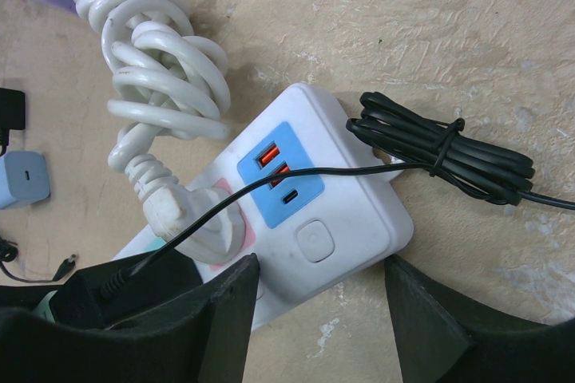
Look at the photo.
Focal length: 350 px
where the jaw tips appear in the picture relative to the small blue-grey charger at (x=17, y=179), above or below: below
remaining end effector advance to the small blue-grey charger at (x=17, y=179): 11.9 cm
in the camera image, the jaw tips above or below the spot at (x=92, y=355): above
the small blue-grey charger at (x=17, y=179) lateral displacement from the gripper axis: 24.9 cm left
